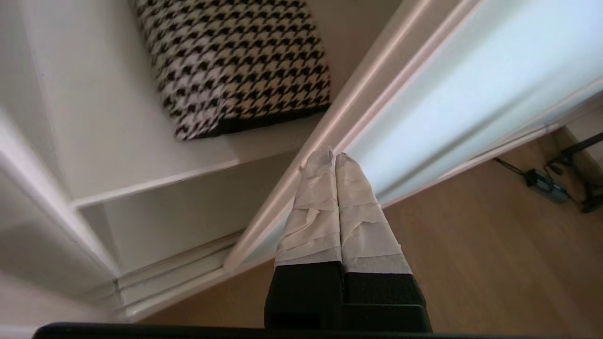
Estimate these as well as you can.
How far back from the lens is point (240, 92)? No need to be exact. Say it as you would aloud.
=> Forty-one centimetres.
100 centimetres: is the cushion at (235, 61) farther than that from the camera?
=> No.
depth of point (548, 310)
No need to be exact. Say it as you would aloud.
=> One hundred twenty-two centimetres.
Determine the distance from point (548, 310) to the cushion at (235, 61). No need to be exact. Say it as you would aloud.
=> One hundred fifty centimetres.
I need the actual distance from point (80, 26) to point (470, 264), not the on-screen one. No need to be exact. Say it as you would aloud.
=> One hundred forty-six centimetres.
